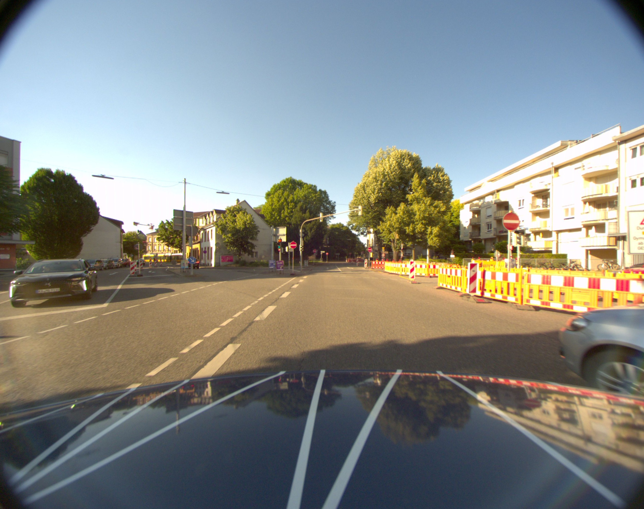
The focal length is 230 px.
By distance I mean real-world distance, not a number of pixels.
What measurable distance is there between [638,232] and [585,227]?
24794 millimetres

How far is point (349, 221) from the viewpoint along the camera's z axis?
4875 centimetres

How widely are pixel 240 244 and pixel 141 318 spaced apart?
30984 millimetres

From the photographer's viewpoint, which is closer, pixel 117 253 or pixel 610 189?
pixel 610 189

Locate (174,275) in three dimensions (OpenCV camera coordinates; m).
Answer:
(-13.84, 1.69, 21.00)

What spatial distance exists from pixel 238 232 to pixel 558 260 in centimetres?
4003

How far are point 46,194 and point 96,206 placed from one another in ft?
19.8

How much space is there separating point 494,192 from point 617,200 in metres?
18.7

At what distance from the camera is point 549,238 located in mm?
29802

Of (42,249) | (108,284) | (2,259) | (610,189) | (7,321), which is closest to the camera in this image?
(7,321)

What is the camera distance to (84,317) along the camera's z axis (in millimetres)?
6743

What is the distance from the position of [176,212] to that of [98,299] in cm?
1450

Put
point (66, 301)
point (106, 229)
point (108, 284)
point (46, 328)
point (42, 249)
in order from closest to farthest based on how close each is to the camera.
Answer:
point (46, 328), point (66, 301), point (108, 284), point (42, 249), point (106, 229)

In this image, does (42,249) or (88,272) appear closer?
(88,272)

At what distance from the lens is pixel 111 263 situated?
36.4 m

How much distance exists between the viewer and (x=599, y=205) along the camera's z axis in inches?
953

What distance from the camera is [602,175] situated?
78.1ft

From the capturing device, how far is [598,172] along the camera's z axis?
23103 mm

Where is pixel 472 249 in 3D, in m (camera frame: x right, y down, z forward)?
(28.52, -1.42, 43.29)

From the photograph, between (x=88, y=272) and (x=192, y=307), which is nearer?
(x=192, y=307)

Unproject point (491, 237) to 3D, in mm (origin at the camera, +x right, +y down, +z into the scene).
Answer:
(29009, -3430, 39079)

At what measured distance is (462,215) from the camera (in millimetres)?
47657

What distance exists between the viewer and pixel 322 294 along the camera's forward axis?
9757 mm
